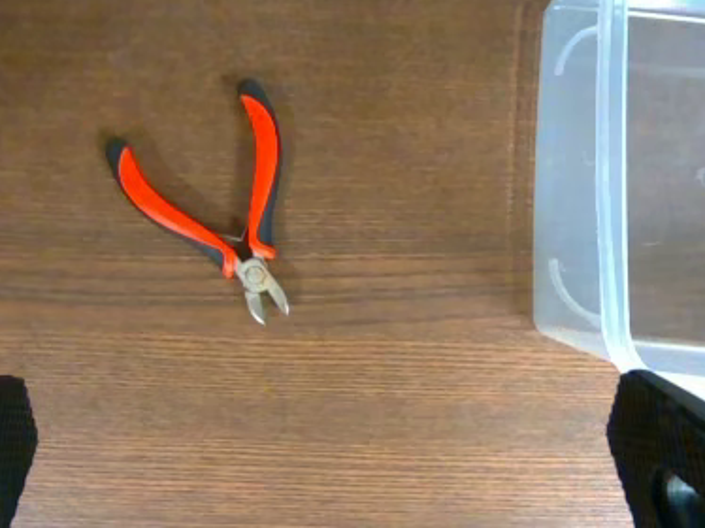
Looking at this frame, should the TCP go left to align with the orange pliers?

Yes.

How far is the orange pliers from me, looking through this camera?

Approx. 0.27 m.

